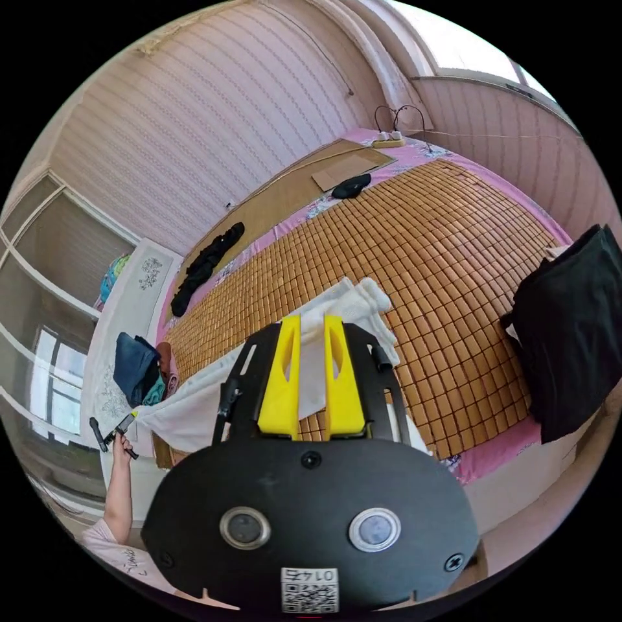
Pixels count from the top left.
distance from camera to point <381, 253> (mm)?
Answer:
About 420 mm.
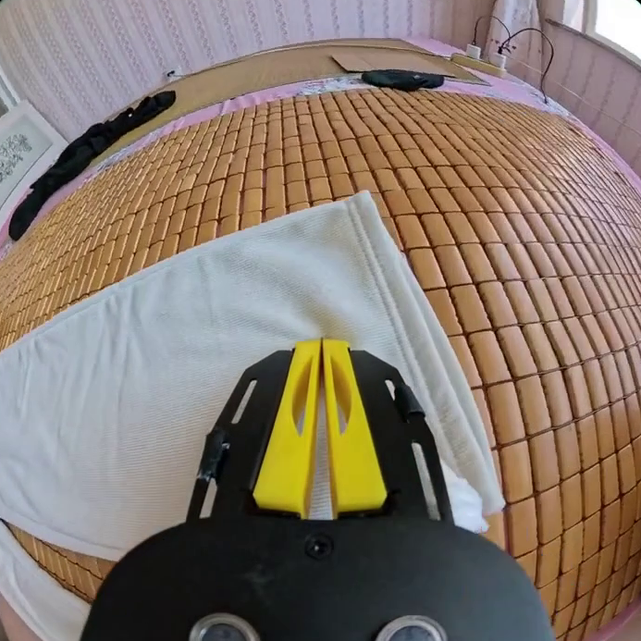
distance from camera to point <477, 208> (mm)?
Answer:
About 205 mm.
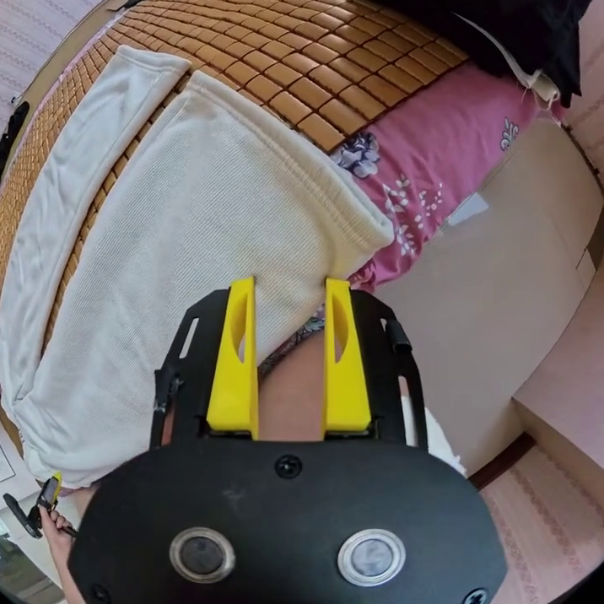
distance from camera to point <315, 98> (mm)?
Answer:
About 146 mm.
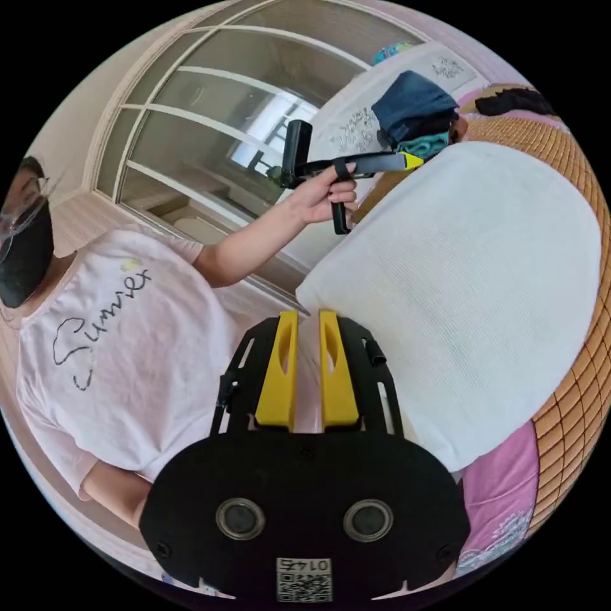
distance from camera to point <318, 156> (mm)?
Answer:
About 751 mm.
